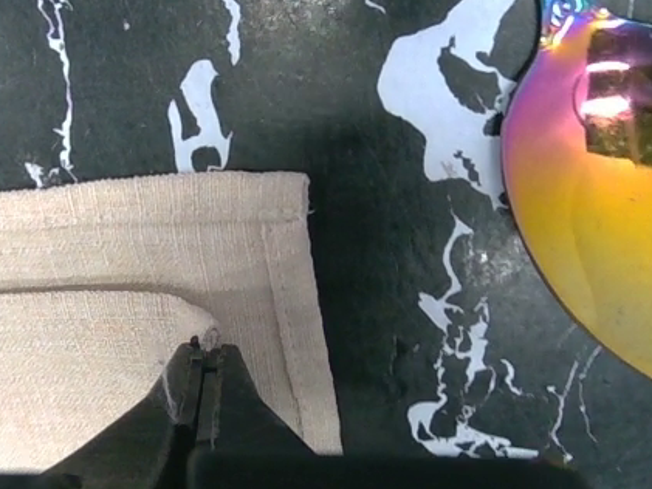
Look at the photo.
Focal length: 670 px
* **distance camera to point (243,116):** 14.3 cm.
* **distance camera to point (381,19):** 13.4 cm.
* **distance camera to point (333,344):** 15.9 cm.
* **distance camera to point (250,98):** 14.2 cm.
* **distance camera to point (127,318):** 16.1 cm.
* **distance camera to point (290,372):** 16.1 cm.
